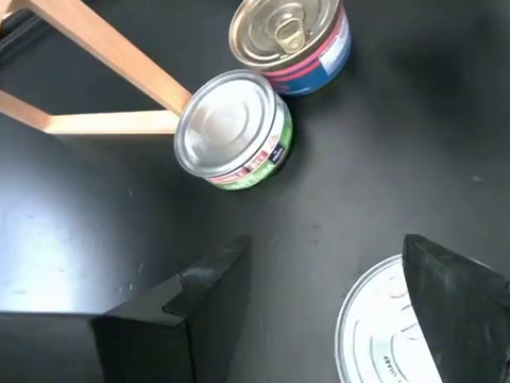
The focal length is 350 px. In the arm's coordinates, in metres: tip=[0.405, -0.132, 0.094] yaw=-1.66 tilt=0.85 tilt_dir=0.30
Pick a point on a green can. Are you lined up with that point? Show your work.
Green can: at (233, 127)
Going straight down, the gripper lands at: (371, 286)
Offset right in the picture ≈ -0.083 m
Offset up in the picture ≈ 0.114 m
Picture right, in the arm's axes = (cos(yaw), sin(yaw)) = (cos(-1.66), sin(-1.66)) = (-0.089, -0.996)
Picture up, in the arm's axes = (-sin(yaw), cos(yaw)) = (0.996, -0.089)
Move = offset right · picture right + offset up · picture up = -0.083 · (-0.089, -0.996) + 0.114 · (0.996, -0.089) = (0.121, 0.073) m
Goal = tip + move = (0.405, -0.132) + (0.121, 0.073) = (0.526, -0.059) m
Length of the move = √(0.121² + 0.073²) = 0.141 m
Lined up (within 0.02 m)? 0.141 ≥ 0.02, so no
